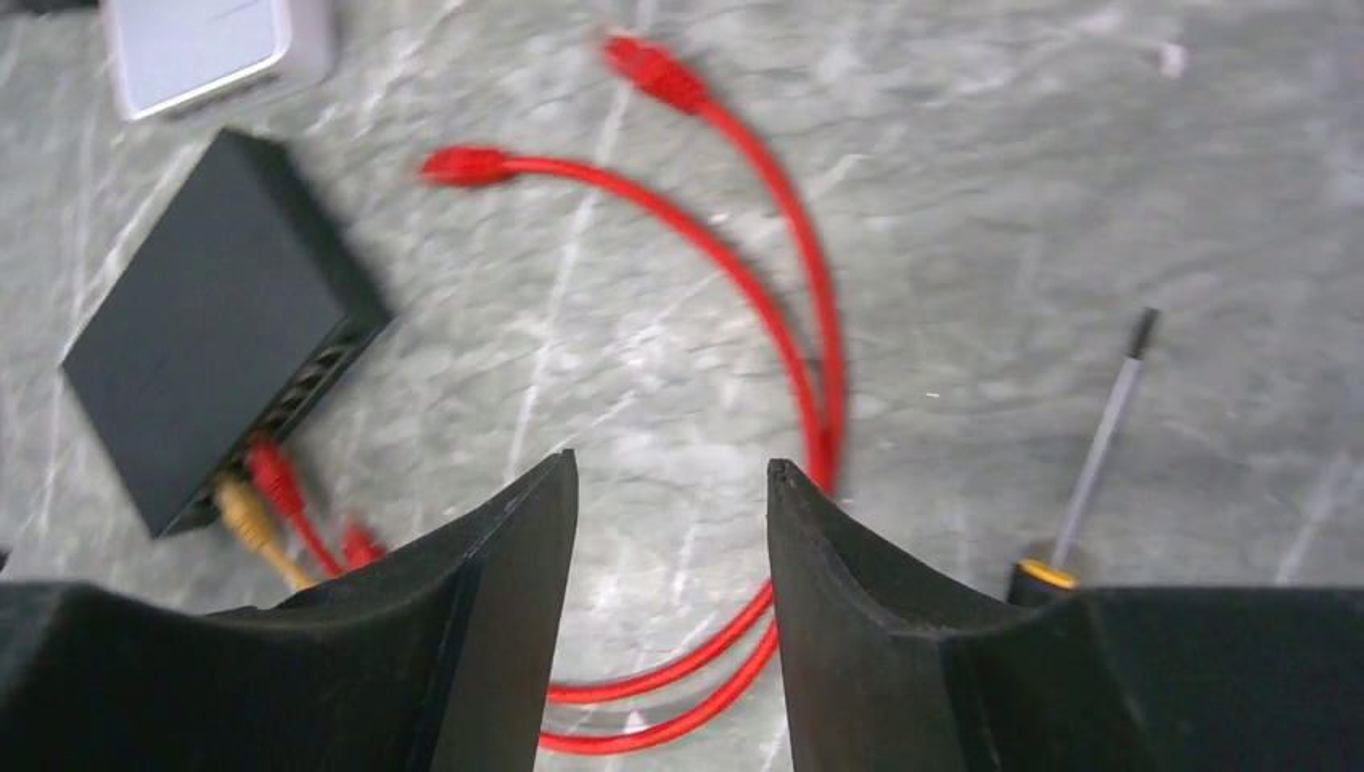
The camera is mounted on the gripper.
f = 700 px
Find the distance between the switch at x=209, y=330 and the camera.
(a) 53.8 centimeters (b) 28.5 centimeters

b

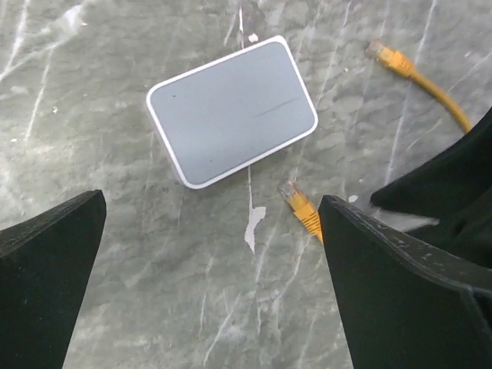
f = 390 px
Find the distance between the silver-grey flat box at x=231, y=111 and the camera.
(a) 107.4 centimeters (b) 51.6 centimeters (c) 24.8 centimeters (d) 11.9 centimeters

c

